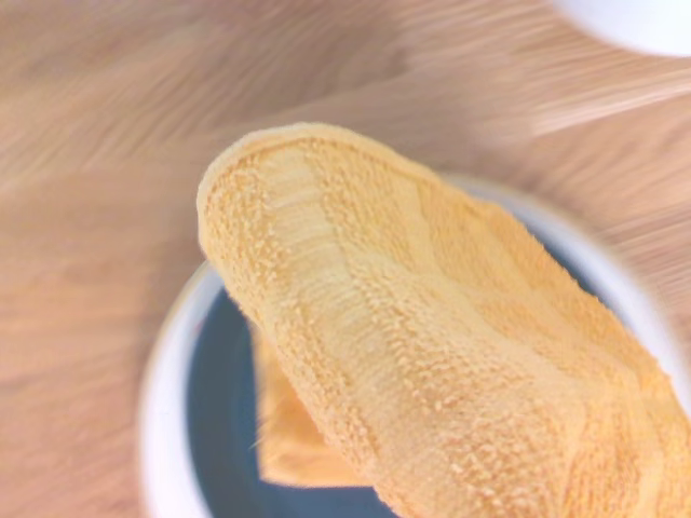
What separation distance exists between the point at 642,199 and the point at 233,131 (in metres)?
0.208

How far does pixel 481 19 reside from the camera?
0.332 meters

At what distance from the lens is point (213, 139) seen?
341 millimetres

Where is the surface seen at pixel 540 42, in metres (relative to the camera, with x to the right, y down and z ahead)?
(0.093, -0.111, 0.328)

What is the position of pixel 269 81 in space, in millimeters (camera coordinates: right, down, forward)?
(-45, -95, 341)

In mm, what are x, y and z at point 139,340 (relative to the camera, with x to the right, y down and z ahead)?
(-111, 40, 336)

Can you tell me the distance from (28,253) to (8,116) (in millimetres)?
76

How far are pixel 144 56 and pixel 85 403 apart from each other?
185 mm

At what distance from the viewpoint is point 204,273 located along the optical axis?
1.086 feet

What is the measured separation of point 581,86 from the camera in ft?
1.062

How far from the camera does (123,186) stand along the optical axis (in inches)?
13.55

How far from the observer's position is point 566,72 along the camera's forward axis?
1.066 ft

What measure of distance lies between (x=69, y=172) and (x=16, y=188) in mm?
31

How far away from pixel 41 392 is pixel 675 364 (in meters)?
0.315

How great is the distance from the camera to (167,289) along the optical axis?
337 millimetres

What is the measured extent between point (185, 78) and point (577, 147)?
20.5cm

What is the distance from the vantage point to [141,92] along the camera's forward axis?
34.7cm

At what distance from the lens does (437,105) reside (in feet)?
1.084
